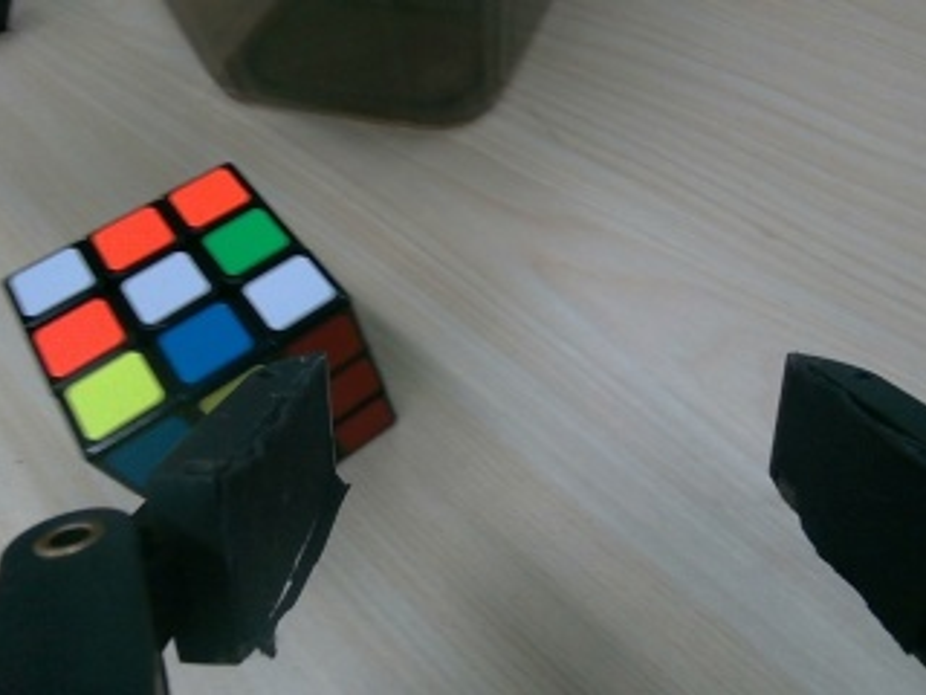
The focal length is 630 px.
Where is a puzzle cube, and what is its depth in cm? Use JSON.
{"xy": [192, 296], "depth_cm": 12.7}
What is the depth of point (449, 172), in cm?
22.6
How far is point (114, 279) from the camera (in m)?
0.131
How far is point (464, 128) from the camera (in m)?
0.239
